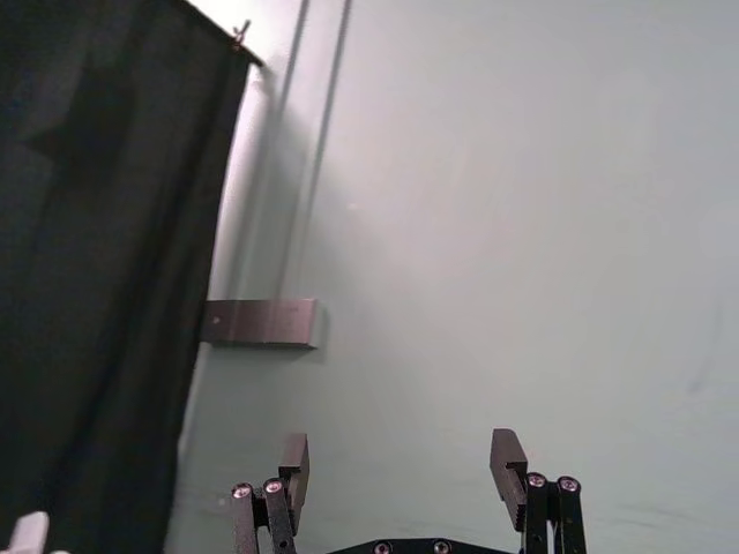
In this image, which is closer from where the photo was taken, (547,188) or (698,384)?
(698,384)

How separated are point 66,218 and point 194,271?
9.78 inches

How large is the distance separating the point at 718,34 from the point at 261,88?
0.937 metres

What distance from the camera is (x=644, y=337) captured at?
2.095ft

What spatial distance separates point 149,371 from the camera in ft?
2.833

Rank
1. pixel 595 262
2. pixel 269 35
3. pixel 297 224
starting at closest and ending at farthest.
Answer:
pixel 595 262
pixel 297 224
pixel 269 35

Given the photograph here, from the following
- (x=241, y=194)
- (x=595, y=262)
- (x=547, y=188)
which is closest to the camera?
(x=595, y=262)

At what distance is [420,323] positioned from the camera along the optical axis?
0.781 metres

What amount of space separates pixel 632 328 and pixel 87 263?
0.909 metres

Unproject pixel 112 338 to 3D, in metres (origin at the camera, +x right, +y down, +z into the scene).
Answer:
(-0.473, 0.112, 0.834)

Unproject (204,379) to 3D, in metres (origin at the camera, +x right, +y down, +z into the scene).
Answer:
(-0.333, 0.206, 0.922)

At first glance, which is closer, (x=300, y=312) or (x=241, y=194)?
(x=300, y=312)

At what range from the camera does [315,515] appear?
2.434 ft

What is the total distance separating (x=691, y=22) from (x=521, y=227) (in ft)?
1.457

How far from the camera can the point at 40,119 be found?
2.598 feet

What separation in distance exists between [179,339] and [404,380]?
1.518 ft

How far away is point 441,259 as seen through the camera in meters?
0.804

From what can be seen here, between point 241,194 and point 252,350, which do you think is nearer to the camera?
point 252,350

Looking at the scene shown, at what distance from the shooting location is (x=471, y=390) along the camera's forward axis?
710mm

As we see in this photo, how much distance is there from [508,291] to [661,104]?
15.46 inches

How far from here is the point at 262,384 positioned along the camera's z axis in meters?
0.865

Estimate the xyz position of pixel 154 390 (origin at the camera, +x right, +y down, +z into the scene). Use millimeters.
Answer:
(-408, 214, 860)

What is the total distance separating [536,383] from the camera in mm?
677
